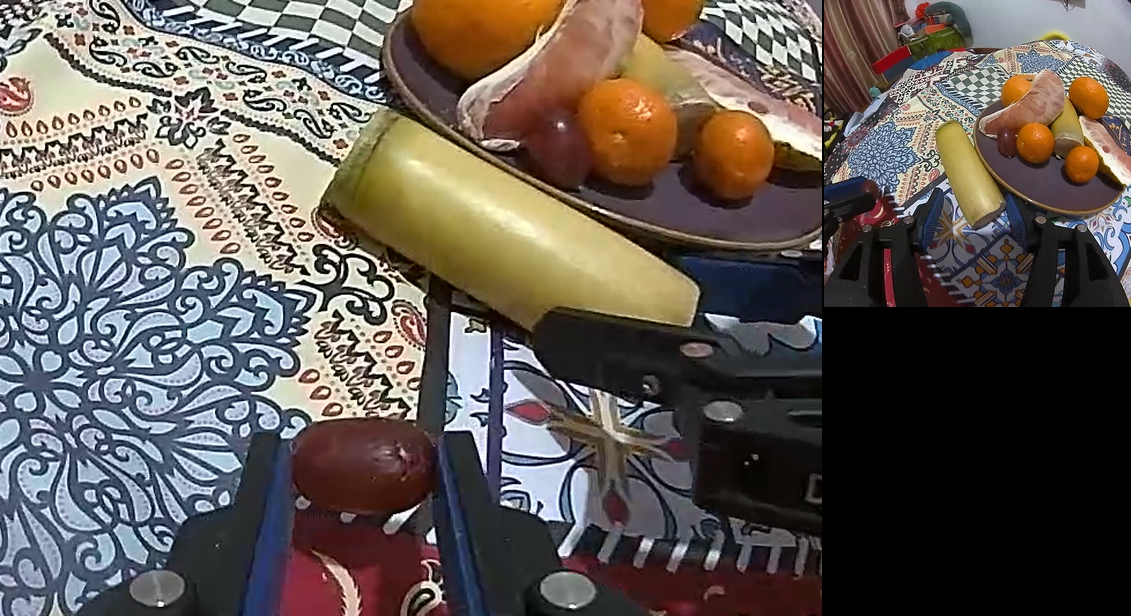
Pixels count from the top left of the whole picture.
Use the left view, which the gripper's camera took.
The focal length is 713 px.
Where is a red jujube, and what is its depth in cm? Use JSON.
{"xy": [363, 467], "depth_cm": 11.6}
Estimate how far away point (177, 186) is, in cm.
19.6
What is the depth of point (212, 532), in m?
0.090
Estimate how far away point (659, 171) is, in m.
0.231
